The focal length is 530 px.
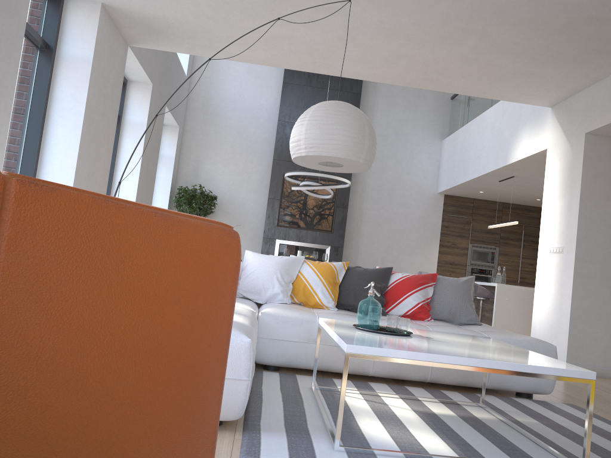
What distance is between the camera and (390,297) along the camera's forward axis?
4369mm

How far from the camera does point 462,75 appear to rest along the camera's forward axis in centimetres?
570

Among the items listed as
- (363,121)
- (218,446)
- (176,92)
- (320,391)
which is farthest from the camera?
(176,92)

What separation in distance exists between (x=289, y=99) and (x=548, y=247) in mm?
5620

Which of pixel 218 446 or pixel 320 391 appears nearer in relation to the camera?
pixel 218 446

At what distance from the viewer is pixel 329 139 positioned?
3.34m

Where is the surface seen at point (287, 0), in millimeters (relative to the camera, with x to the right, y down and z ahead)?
(-151, -1965, 4544)

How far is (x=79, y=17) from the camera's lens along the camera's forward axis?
16.3ft

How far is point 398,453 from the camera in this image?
2.18 meters

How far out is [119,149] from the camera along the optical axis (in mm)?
7203

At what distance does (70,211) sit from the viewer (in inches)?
23.7

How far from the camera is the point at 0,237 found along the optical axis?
54 cm

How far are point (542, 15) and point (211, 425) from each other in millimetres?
4518

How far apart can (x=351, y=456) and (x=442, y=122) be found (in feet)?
30.2

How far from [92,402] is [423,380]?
3370 mm

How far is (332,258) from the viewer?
32.1ft

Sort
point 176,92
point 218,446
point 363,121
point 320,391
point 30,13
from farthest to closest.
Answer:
point 176,92, point 30,13, point 363,121, point 320,391, point 218,446

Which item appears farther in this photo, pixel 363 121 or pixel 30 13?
pixel 30 13

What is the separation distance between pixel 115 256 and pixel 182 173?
962 centimetres

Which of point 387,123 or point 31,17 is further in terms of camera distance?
point 387,123

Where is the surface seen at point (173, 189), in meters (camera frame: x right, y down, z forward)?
(-2.44, -0.73, 9.77)

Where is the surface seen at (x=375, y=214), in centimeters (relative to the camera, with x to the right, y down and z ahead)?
(135, -27, 1021)

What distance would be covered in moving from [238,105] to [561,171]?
6.17 m
